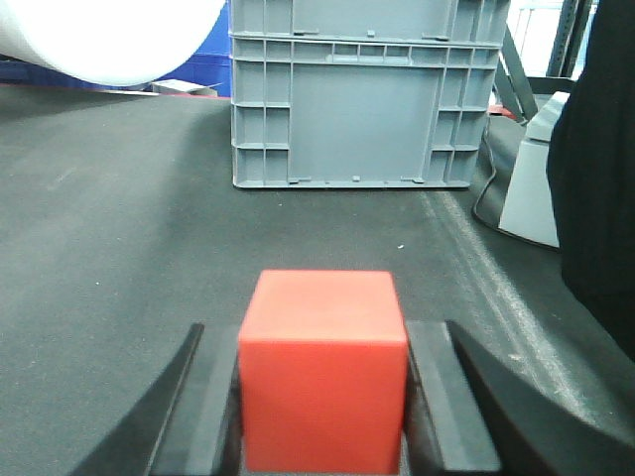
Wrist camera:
Find the true width of the grey plastic crate seen at (357, 94). A rough figure will do. Tell me briefly.
It's about 0.22 m across.
Which is nearer to us in this shot, the red magnetic block seen at (322, 368) or the grey plastic crate seen at (357, 94)? Tell me briefly.
I'd say the red magnetic block.
So how long's the grey plastic crate seen at (357, 94)? A rough figure will do. Tell me briefly.
About 0.38 m, I think.
What's the distance between the grey plastic crate seen at (357, 94) and the red magnetic block seen at (322, 368)? A rough figure will do. Tell me briefly.
Roughly 0.68 m.
